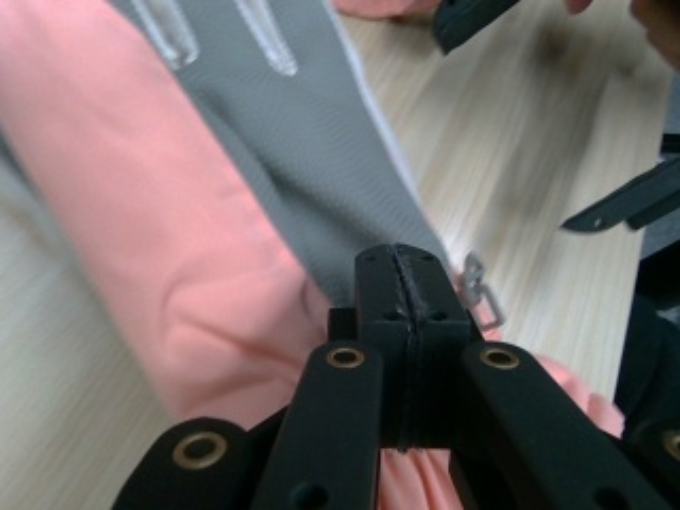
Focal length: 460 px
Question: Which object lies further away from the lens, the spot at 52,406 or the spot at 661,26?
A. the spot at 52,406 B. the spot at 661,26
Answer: B.

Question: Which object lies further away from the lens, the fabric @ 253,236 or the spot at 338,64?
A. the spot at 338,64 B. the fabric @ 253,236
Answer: A.

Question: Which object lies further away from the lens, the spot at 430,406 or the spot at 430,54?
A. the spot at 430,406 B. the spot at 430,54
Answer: B.

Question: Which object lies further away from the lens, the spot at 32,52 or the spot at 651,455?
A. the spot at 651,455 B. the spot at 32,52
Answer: B.

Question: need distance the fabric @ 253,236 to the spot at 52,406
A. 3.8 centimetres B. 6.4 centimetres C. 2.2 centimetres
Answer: B.

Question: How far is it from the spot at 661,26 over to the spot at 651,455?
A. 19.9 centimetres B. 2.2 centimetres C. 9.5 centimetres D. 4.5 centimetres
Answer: A.

